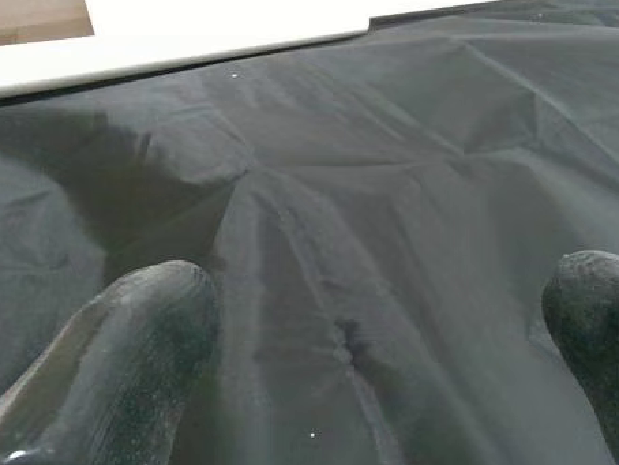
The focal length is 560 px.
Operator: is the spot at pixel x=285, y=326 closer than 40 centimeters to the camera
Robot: Yes.
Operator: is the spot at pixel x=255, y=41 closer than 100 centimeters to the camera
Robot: Yes.
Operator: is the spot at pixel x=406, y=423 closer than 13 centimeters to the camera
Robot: No.
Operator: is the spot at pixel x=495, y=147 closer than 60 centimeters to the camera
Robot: Yes.
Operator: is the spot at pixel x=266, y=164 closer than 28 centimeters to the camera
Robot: No.
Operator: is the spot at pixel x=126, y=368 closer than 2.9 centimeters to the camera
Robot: No.
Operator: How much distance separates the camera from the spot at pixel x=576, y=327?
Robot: 8.8 centimeters.
